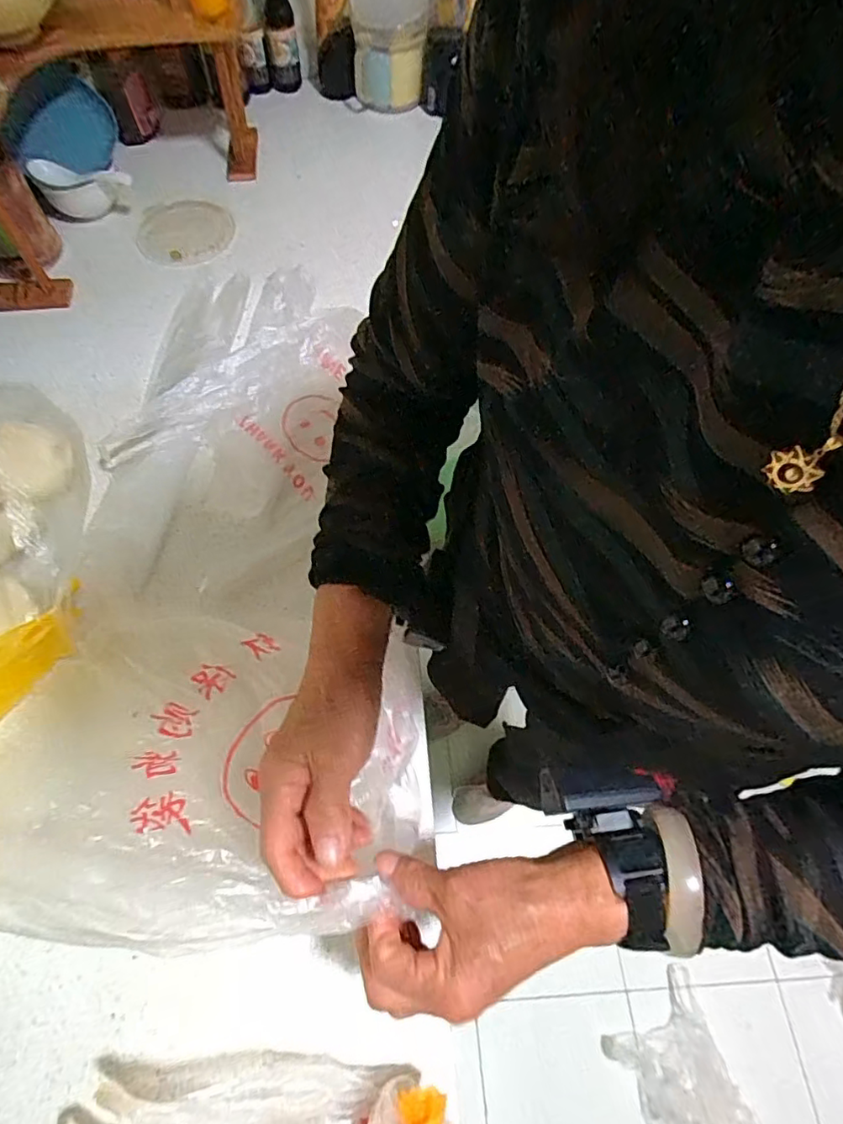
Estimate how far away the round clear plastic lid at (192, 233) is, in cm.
82.7
